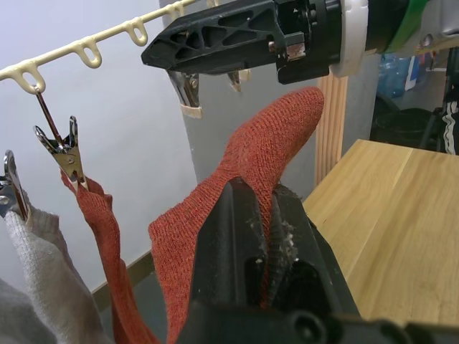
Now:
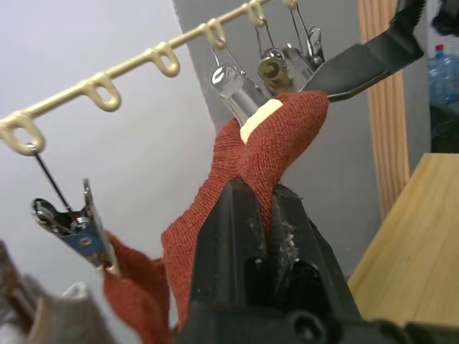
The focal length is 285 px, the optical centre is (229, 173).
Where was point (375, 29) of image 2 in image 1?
hidden
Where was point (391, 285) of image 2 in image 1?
hidden
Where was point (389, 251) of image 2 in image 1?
[311, 215]
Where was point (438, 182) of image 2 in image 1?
[361, 164]
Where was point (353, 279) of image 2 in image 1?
hidden
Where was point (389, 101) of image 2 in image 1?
[334, 89]
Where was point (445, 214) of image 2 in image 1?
[359, 190]
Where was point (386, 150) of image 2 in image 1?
[326, 132]
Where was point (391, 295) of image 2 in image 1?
hidden
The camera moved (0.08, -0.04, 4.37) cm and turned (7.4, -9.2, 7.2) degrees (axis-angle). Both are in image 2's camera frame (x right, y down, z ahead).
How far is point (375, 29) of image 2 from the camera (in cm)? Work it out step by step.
Same point in image 1: hidden, so can't triangulate
Estimated depth ≈ 35.6 cm
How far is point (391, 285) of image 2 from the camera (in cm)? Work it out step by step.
Same point in image 1: hidden, so can't triangulate
Estimated depth ≈ 31.3 cm
